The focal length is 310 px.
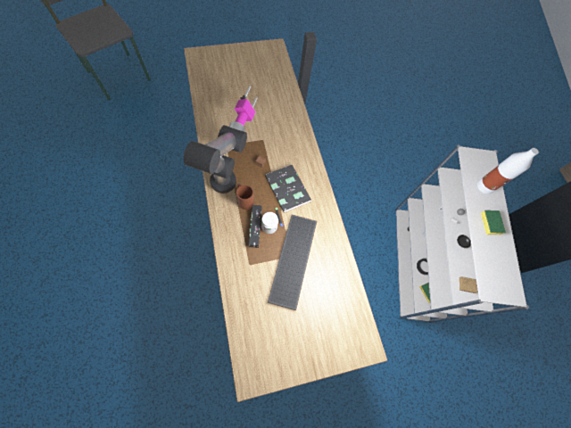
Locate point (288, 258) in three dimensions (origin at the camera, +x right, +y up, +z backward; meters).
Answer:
(0.014, -0.203, -1.424)

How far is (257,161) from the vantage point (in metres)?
1.591

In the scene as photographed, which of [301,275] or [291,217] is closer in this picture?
[301,275]

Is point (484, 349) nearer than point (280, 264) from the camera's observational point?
No

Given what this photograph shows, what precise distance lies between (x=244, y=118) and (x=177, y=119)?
1.430 m

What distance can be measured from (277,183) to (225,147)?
1.217ft

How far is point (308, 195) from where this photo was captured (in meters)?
1.553

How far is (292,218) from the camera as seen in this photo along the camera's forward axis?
150.8cm

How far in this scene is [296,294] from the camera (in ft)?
4.478

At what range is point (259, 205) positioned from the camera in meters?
1.491

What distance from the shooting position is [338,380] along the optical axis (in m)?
1.945

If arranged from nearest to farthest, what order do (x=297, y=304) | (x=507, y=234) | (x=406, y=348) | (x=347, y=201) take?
(x=297, y=304) < (x=507, y=234) < (x=406, y=348) < (x=347, y=201)

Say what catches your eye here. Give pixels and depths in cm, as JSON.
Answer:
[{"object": "mug", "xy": [244, 193], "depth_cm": 152.7}, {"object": "book", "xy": [288, 188], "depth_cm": 156.1}, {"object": "keyboard", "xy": [293, 263], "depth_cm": 141.9}, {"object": "box", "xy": [255, 226], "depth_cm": 144.7}]

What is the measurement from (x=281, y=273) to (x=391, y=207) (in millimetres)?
1397

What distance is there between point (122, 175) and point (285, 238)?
1.624 metres

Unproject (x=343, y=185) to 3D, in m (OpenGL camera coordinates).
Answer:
(0.472, 0.227, -2.501)

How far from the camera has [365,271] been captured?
2.234 metres

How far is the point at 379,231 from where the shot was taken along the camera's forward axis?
93.14 inches
